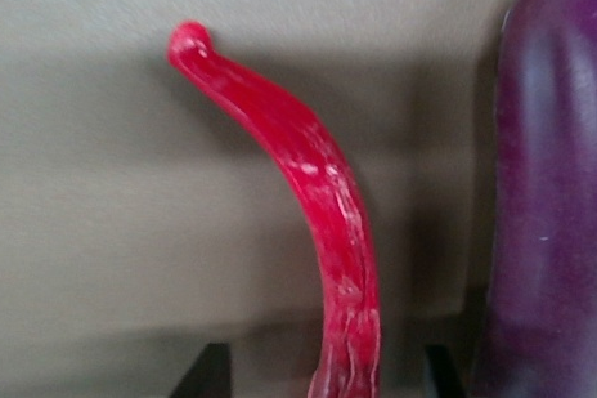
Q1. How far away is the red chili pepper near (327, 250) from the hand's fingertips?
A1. around 0.05 m

